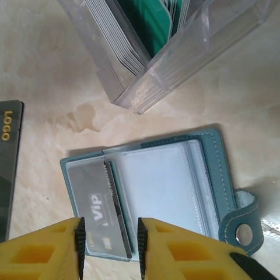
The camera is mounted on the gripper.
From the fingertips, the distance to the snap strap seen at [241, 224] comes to three inches.
